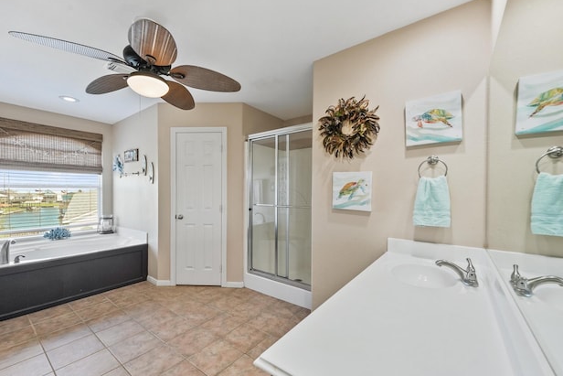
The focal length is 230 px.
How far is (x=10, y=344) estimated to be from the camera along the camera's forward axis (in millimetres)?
1822

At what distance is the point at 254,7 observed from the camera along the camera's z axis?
1.48 m

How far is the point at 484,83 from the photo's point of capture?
1375 mm

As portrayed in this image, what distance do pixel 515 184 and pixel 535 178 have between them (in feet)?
0.62

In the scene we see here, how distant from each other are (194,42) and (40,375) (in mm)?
2658

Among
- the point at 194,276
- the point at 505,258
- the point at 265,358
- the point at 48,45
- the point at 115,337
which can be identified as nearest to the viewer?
the point at 265,358

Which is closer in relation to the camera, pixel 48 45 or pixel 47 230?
pixel 48 45

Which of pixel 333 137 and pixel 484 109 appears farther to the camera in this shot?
pixel 333 137

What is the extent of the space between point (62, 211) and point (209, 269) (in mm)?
2578

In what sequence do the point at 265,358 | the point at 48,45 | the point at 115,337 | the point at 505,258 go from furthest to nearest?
the point at 115,337 → the point at 48,45 → the point at 505,258 → the point at 265,358

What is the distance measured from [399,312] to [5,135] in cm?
474

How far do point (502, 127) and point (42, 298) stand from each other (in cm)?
415

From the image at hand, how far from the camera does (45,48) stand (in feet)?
6.07

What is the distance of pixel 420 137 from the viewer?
155cm

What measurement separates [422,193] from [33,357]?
3.11 metres

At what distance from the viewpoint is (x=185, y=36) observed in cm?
174

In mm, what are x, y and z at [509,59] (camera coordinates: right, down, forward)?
(1016, -570, 1032)

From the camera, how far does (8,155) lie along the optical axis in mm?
2953

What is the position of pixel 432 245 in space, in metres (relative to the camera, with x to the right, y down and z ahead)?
(0.99, 0.38, 1.49)

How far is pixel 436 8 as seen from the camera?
4.86 feet

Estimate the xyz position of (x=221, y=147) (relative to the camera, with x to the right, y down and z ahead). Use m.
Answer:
(-0.81, -0.54, 3.04)

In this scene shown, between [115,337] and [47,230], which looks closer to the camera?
[115,337]

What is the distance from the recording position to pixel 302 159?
9.18 feet
